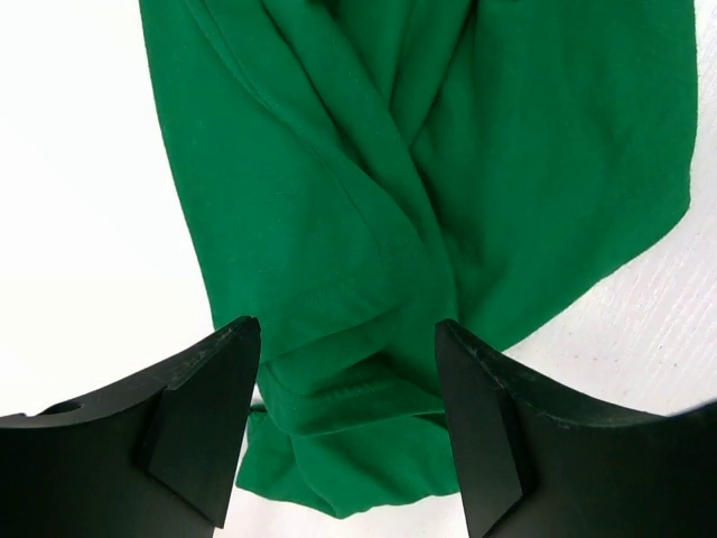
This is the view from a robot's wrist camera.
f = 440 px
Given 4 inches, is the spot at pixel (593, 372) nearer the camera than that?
no
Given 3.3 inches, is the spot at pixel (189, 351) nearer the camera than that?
no
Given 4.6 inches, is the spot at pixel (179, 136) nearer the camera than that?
no
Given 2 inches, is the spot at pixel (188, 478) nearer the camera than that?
no
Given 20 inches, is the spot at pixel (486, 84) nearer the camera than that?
yes
